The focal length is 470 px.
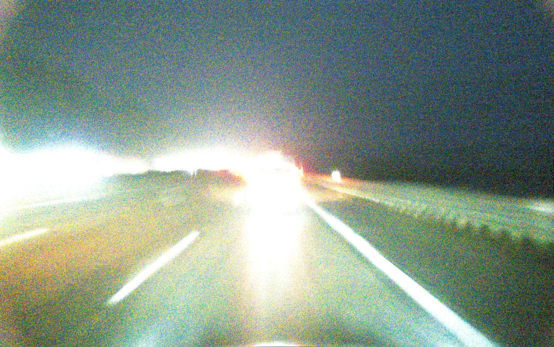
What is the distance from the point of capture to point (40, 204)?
19.3 m

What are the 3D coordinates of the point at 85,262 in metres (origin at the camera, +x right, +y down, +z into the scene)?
(-3.34, 1.48, 7.91)

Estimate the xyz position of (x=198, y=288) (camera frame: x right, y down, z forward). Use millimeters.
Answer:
(-1091, 1475, 6154)

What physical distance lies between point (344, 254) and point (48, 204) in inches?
604

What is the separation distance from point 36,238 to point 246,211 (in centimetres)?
669

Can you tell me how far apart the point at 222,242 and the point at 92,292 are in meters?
4.34

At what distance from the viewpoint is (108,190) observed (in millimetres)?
30453

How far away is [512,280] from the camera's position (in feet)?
23.1

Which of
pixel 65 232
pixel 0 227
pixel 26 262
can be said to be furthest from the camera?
pixel 0 227

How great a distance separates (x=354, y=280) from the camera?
22.2 feet

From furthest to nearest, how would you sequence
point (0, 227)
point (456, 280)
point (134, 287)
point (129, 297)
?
point (0, 227)
point (456, 280)
point (134, 287)
point (129, 297)

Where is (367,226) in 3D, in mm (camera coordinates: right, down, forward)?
(2450, 1522, 13284)

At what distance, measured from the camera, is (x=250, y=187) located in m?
15.8

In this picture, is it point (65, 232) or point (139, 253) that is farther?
point (65, 232)

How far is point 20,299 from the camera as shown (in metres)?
5.61

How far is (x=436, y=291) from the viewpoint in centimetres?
608

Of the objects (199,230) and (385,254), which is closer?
(385,254)

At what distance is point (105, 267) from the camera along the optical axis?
7491 mm

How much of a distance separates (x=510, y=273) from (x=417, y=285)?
2.03 meters

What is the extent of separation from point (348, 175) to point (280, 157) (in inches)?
922

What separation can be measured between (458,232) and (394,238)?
281 cm

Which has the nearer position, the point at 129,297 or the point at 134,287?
the point at 129,297

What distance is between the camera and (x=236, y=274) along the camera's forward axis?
23.1ft
